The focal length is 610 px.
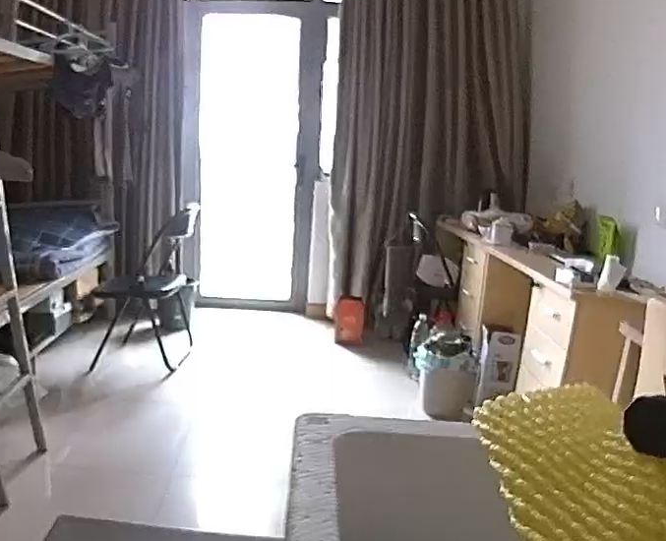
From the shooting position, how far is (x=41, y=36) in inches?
92.82

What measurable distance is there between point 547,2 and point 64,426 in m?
3.441

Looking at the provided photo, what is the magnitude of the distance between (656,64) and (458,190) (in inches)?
66.58

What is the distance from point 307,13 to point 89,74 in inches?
62.63

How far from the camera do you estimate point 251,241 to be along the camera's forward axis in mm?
3849

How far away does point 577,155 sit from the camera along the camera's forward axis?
295.4cm

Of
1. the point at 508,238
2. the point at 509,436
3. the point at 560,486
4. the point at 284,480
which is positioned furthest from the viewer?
the point at 508,238

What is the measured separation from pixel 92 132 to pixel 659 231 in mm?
2990

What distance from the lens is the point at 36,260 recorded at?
2664 millimetres

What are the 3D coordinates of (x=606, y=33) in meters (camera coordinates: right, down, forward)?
(1.321, -1.209, 2.576)

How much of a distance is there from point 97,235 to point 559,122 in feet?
8.620

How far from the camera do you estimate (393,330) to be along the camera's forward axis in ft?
10.964

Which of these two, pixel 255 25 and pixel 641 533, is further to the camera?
pixel 255 25

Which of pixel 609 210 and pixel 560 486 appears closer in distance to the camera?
pixel 560 486

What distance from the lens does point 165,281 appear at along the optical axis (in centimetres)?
294.1

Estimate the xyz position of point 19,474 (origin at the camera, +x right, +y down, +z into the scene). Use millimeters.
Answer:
(-1029, 636, 1714)

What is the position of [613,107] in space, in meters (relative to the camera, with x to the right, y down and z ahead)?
(1.300, -0.821, 2.559)

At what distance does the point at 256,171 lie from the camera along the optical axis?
3.785 metres

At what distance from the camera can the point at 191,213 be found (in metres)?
2.802

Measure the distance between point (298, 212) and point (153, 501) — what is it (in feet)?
7.912

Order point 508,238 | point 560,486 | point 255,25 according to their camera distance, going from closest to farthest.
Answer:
point 560,486
point 508,238
point 255,25

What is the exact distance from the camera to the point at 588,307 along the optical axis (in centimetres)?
170.9

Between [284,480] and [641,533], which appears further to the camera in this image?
[284,480]
